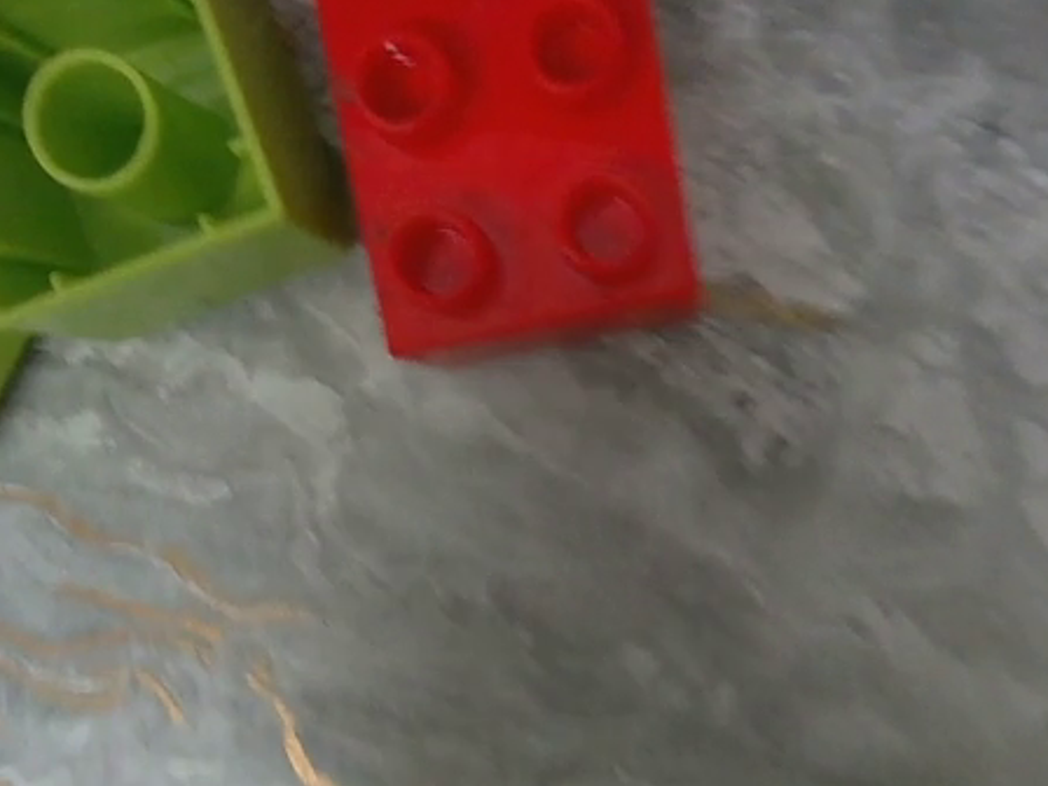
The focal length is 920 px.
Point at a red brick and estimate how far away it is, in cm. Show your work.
Pixel: (511, 141)
Opposite edges: (347, 160), (668, 104)
Apparent size = sqrt((668 - 347)^2 + (160 - 104)^2) = 326 px
Actual size ≈ 3.1 cm
Depth = focal length * actual size / apparent size = 920 * 3.1 / 326 = 8.7 cm
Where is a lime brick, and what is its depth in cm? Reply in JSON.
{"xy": [106, 153], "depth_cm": 9.3}
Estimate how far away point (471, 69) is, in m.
0.086
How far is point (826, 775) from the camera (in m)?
0.111
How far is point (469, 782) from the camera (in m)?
0.114
